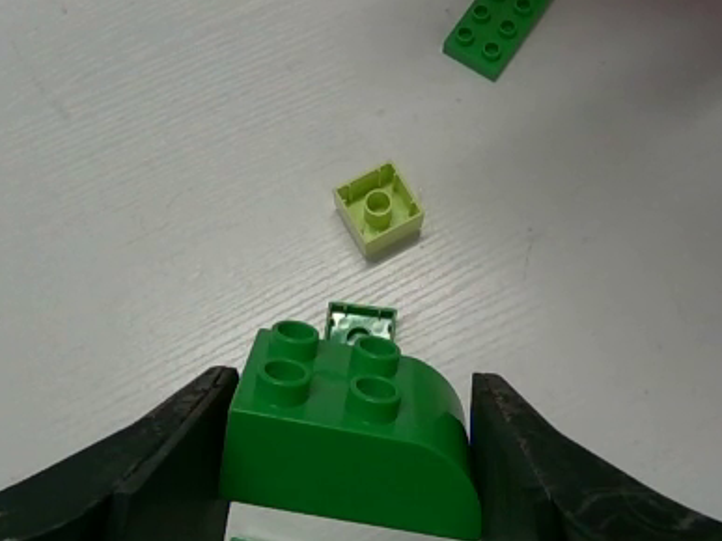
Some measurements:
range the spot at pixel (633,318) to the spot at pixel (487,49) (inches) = 6
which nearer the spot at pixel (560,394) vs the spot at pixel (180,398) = spot at pixel (180,398)
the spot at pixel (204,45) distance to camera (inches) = 16
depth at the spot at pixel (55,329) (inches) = 14
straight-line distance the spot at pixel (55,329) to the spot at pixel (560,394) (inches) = 9
